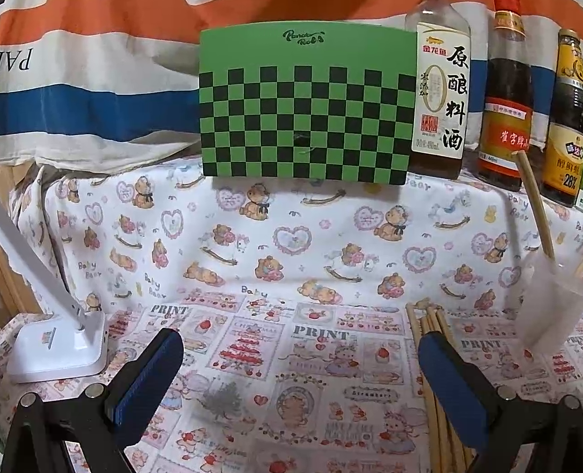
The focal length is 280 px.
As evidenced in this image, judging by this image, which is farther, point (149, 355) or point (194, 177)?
point (194, 177)

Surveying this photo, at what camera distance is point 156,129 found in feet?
0.93

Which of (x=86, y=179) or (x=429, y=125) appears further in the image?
(x=86, y=179)

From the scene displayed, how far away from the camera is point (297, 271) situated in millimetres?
286

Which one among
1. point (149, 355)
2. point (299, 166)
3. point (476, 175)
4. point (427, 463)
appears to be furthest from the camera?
point (476, 175)

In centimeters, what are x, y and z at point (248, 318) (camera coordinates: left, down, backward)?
(4.5, 8.4, -27.5)

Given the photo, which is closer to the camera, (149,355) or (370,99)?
(149,355)

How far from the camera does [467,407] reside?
5.9 cm

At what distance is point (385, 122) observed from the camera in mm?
194

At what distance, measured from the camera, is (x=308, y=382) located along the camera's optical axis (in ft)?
0.67

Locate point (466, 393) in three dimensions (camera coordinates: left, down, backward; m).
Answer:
(-0.053, 0.047, -0.062)

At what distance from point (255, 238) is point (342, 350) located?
136 millimetres

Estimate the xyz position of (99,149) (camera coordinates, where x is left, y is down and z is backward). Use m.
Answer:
(0.219, -0.102, -0.253)

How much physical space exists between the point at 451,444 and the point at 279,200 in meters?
0.25

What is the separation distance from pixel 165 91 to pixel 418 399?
386 mm

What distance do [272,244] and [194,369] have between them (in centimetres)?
14.0

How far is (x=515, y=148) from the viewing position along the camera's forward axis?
8.70 inches

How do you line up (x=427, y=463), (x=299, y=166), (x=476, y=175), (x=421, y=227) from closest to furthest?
(x=427, y=463), (x=299, y=166), (x=421, y=227), (x=476, y=175)

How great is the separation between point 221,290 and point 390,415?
0.22 metres

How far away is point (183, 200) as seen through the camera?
0.27 m

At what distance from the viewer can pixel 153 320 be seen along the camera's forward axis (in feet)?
0.92

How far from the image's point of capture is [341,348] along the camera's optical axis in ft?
0.78

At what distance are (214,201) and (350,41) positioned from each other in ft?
0.61
